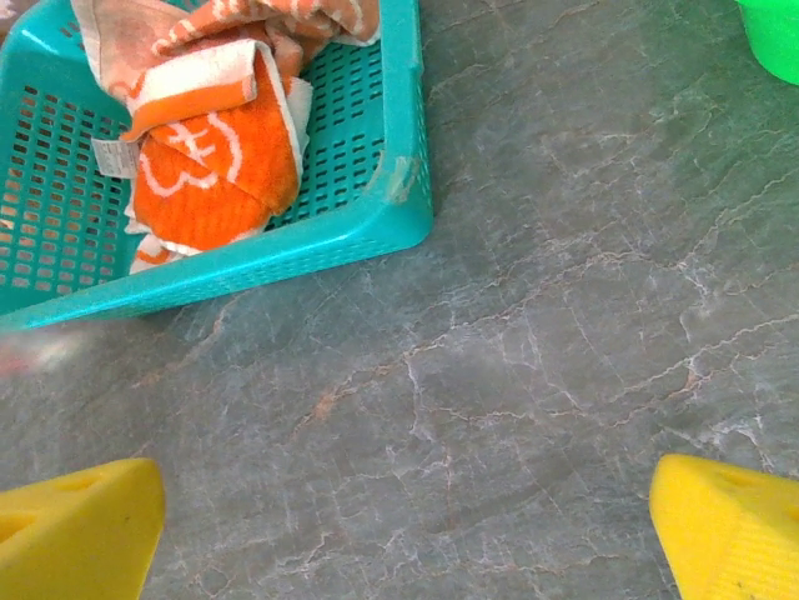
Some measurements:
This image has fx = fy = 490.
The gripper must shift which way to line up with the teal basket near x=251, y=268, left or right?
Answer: left
